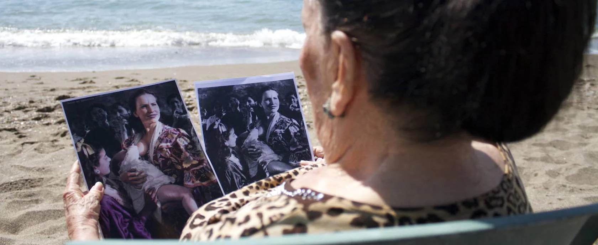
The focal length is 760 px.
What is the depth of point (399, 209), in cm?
92.4
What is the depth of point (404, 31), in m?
0.87
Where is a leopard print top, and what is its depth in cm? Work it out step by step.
Location: (336, 212)
Edge pixels: (188, 222), (525, 198)
Size in pixels = √((525 - 188)² + (222 - 198)²) = 338 px
Real size ≈ 42.0 cm
Distance from the camera = focal length · real size / size in pixels = 760 · 42.0 / 338 = 94.4 cm
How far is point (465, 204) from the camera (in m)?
0.94
